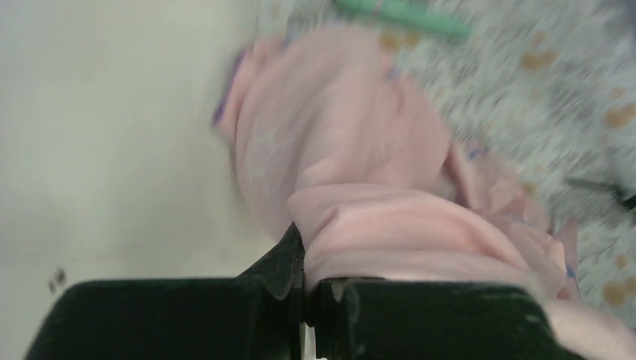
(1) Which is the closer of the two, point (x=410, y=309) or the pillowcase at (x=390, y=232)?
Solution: Point (x=410, y=309).
